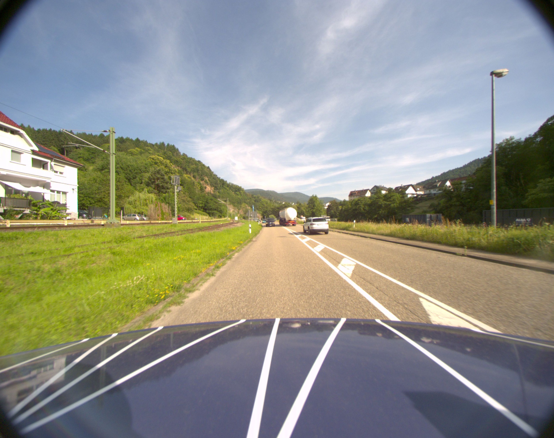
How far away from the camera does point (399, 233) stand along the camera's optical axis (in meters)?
12.7

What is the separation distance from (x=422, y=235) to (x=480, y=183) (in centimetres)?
8036

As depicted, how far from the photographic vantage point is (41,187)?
961 inches

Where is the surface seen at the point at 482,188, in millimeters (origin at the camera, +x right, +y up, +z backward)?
(67688, 10659, -64428)

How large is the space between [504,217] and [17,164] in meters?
53.8

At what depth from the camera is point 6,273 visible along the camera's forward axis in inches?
173

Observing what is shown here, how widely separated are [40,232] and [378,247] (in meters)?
19.1

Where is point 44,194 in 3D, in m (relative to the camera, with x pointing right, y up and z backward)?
(-29.80, 3.42, -24.83)

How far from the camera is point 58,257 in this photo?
6.46 metres

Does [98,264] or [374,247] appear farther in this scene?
[374,247]

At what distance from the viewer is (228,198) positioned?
6477cm

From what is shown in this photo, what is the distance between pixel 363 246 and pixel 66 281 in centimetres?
1141

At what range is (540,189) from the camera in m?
51.9

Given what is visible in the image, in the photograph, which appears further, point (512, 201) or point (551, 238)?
point (512, 201)

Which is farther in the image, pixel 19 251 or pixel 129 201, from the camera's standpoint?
pixel 129 201

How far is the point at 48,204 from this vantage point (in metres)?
21.5

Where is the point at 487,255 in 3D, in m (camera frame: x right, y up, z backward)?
(7.55, -1.23, -7.01)

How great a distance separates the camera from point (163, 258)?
7770mm

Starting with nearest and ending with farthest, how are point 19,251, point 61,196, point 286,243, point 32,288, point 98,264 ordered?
point 32,288 → point 98,264 → point 19,251 → point 286,243 → point 61,196

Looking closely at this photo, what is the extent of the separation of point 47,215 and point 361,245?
111ft

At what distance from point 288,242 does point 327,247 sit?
12.4ft

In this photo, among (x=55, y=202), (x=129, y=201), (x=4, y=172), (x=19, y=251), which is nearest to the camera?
(x=19, y=251)

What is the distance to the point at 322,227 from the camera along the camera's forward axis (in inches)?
641
